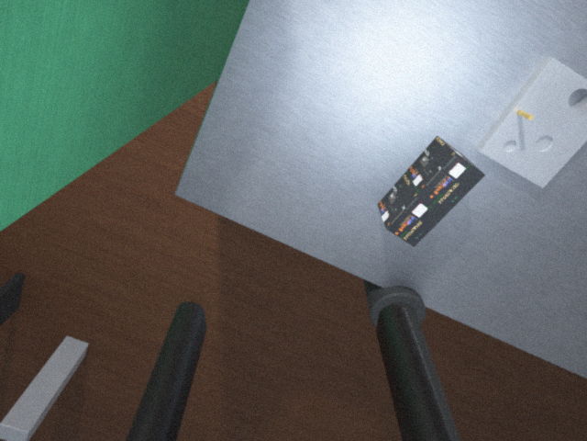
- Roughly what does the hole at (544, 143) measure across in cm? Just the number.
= 2
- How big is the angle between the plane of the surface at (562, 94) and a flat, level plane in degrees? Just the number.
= 0
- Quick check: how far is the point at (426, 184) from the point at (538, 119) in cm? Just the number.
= 17
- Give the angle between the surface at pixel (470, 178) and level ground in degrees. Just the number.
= 0
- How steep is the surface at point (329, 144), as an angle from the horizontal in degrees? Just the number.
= 0
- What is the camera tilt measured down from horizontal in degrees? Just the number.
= 61
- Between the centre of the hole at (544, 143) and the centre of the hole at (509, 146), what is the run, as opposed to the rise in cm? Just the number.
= 4
